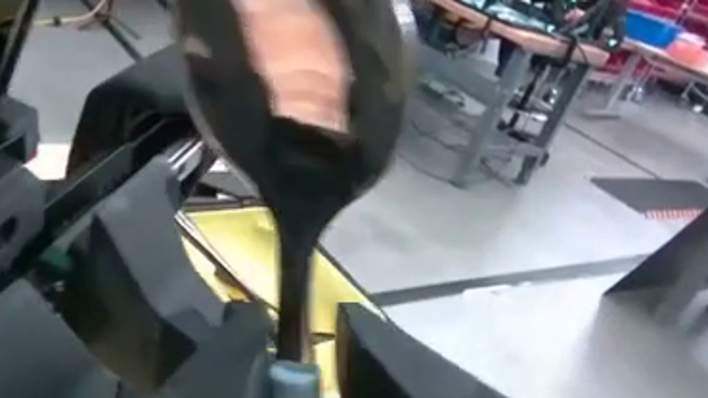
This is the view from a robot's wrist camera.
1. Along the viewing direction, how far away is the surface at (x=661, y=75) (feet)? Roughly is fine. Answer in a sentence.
The camera is separated from the surface at (x=661, y=75) by 20 ft.
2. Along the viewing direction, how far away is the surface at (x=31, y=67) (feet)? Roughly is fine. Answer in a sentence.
The camera is separated from the surface at (x=31, y=67) by 10 ft.
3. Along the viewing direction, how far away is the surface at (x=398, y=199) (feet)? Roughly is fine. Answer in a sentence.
The camera is separated from the surface at (x=398, y=199) by 10 ft.
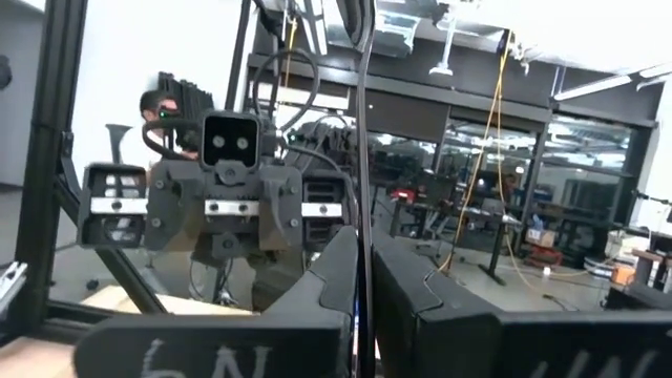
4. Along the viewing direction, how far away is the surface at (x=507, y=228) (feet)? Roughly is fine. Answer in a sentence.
The camera is separated from the surface at (x=507, y=228) by 15 ft.
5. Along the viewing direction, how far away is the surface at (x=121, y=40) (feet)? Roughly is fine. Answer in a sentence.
The camera is separated from the surface at (x=121, y=40) by 8 ft.
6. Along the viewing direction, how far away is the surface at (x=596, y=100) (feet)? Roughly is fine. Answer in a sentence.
The camera is separated from the surface at (x=596, y=100) by 14 ft.
